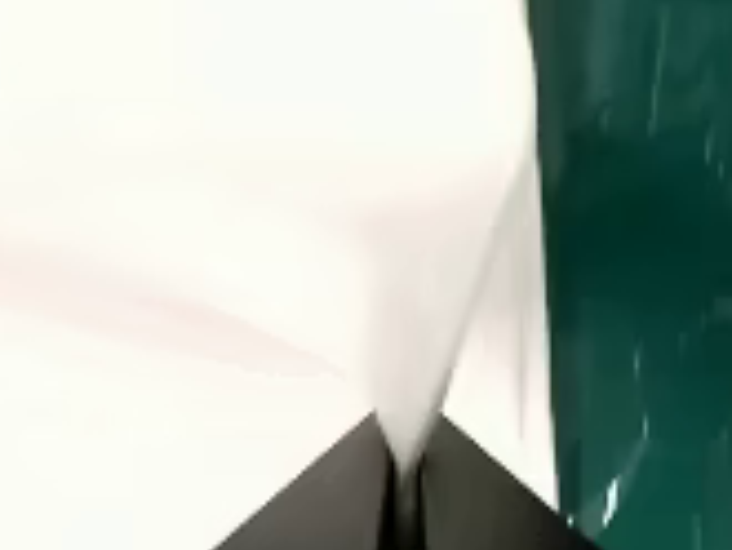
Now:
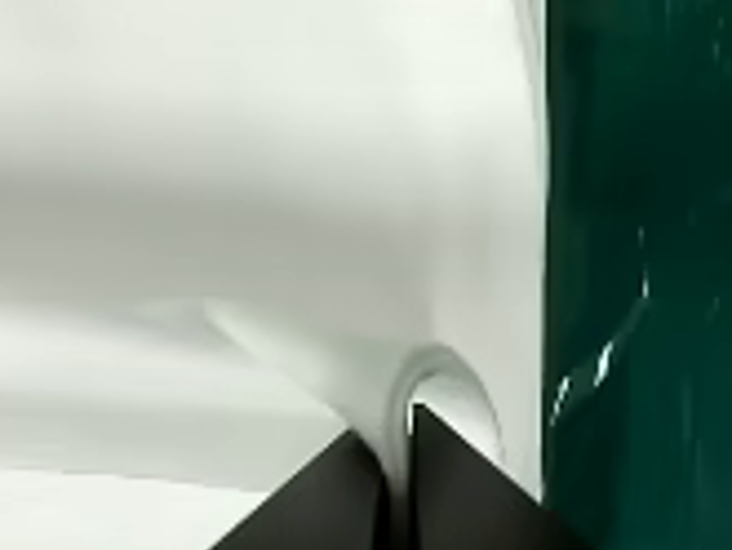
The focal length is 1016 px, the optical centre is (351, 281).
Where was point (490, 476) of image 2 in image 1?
on the gripper
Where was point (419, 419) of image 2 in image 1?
on the gripper
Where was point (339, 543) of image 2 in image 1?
on the gripper
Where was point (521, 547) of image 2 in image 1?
on the gripper
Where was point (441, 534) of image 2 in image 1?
on the gripper
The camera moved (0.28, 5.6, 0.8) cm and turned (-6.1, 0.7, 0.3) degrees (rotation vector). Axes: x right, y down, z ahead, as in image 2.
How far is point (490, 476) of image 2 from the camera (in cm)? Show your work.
In image 1: it moves with the camera, so can't triangulate
Estimated depth: about 13.4 cm
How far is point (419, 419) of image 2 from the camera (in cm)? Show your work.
In image 1: it moves with the camera, so can't triangulate
Estimated depth: about 15.9 cm
